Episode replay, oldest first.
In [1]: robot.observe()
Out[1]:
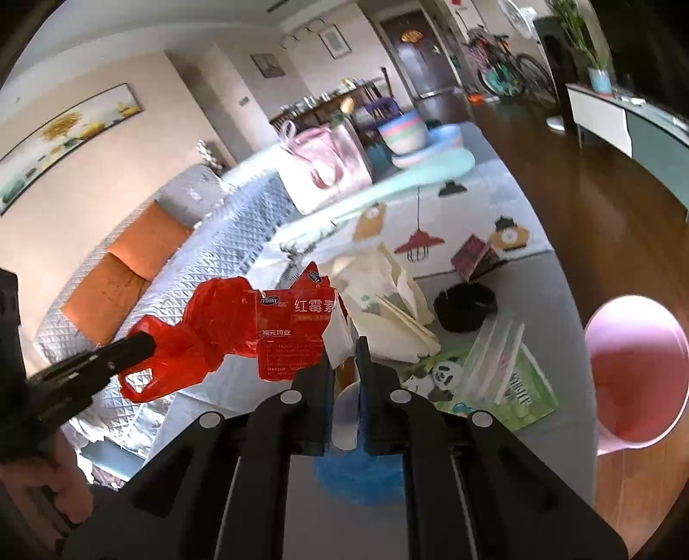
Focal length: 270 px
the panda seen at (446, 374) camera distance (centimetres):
20.7
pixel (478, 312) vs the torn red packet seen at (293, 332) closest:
torn red packet seen at (293, 332)
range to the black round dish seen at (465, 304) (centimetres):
23.6
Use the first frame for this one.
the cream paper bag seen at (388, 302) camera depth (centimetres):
25.4
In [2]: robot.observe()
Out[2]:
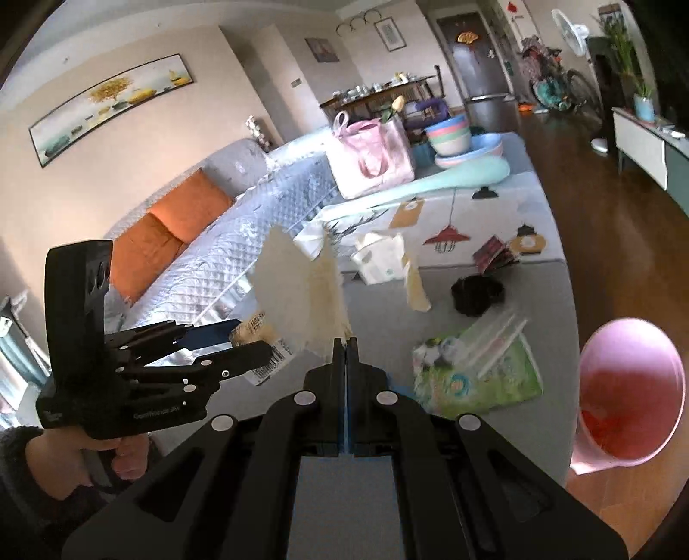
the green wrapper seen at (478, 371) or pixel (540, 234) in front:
green wrapper seen at (478, 371)
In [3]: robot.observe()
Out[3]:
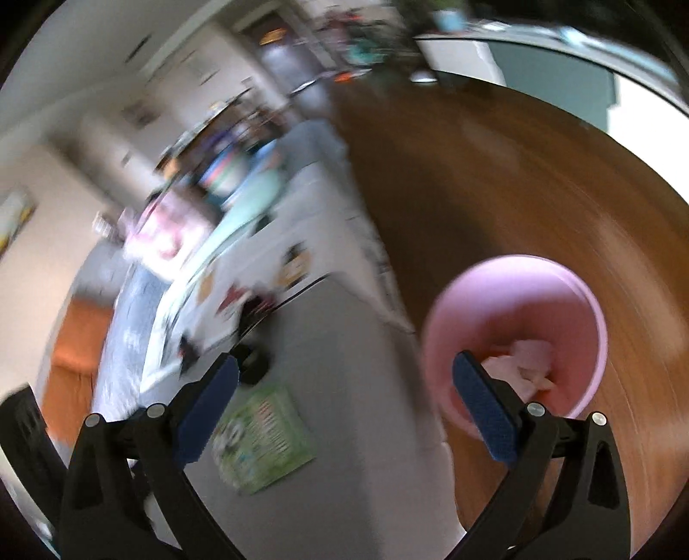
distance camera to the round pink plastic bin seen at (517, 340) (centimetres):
41.1
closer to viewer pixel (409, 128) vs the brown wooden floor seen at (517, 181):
brown wooden floor seen at (517, 181)
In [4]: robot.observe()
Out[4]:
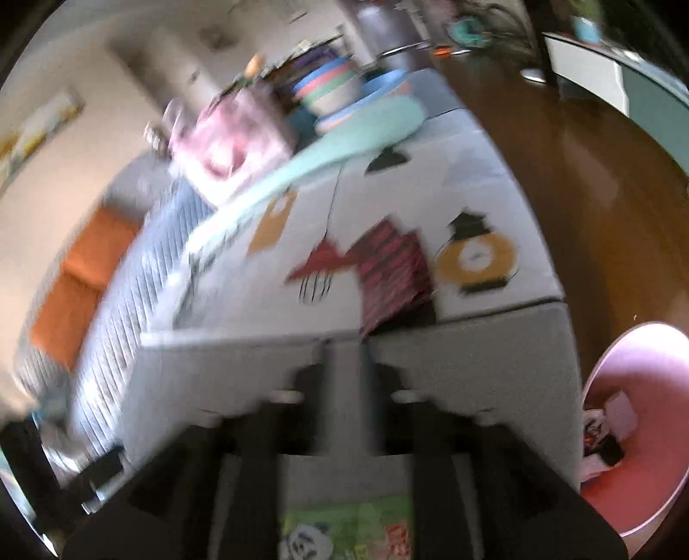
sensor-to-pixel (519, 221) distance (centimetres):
16.2
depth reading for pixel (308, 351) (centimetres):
19.0
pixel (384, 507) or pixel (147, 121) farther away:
pixel (147, 121)
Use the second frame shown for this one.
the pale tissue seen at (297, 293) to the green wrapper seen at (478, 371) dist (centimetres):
18.3
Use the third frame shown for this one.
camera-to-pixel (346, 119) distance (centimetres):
183.0
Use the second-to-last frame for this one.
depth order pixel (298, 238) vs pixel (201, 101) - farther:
pixel (201, 101)
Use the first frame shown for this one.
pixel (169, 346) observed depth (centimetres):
15.7
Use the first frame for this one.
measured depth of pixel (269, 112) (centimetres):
291.0
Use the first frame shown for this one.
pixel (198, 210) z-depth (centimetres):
170.8
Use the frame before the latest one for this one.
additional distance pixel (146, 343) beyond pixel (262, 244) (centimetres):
55.9
